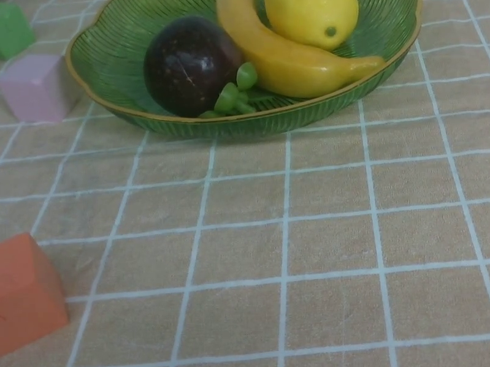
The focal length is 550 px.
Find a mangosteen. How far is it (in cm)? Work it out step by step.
Position in the image: (188, 64)
Edge pixels: (143, 66), (252, 66)
Size in pixels = 252 - 143 = 109 px
Physical size: about 6.6 cm
Distance = focal length * physical size / size in pixels = 550 * 6.6 / 109 = 33.3 cm
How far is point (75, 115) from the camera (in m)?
0.398
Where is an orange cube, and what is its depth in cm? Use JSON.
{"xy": [7, 293], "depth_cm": 24.0}
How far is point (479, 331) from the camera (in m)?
0.241
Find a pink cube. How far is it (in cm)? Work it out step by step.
Position in the image: (34, 87)
Edge pixels: (21, 55), (57, 121)
Size in pixels = sqrt((57 - 21)^2 + (121 - 55)^2) = 75 px
Physical size: about 5.4 cm
Distance = focal length * physical size / size in pixels = 550 * 5.4 / 75 = 39.6 cm
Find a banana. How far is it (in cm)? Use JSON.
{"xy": [282, 54], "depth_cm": 36.3}
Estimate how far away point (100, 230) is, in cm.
31.3
